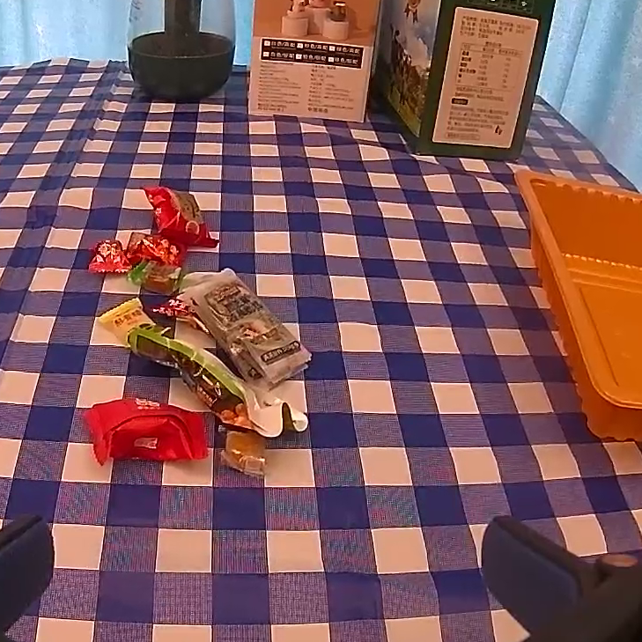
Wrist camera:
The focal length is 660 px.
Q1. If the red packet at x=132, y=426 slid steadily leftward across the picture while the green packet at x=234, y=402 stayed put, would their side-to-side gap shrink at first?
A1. No.

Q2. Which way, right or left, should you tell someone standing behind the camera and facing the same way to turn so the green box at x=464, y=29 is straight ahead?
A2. Right.

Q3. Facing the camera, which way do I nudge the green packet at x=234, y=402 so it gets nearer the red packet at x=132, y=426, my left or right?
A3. Right.

